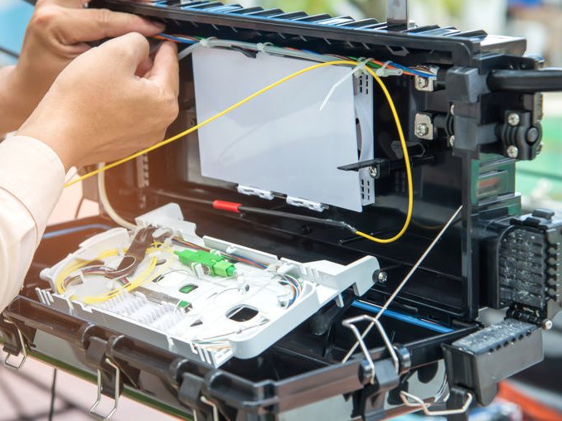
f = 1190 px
From the camera, how far is the shirt cuff seen at (24, 175)?
Answer: Approx. 103.3 centimeters.
To pick up the metal rod seen at (405, 278), how wide is it across?
Answer: Approx. 0.3 centimeters.
How much does the white splice tray seen at (201, 295) measure along its longest side?
Answer: Approx. 30.0 centimeters.
Guess how far the white splice tray seen at (201, 295) is from the lens.
Answer: Approx. 111.5 centimeters.
Tell me how far into the scene the black cable seen at (262, 210) sits, measured from the camera.
Answer: Approx. 122.6 centimeters.
will need to grip the white splice tray seen at (201, 295), how wide is it
Answer: Approx. 14.4 centimeters.
